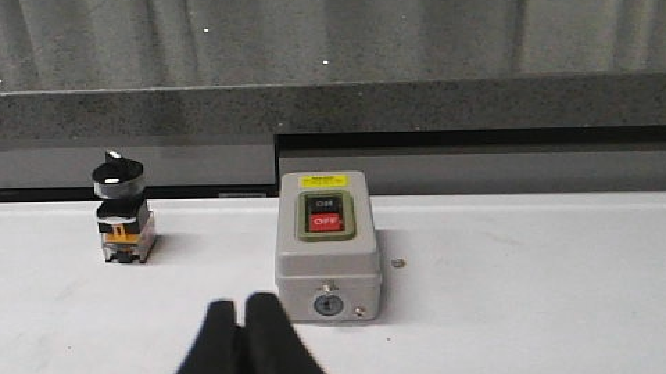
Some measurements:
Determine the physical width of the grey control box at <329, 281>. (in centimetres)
I'd put it at 5.6 cm.

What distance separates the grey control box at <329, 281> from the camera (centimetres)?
The camera is 38.1 cm from the grey control box at <329, 281>.

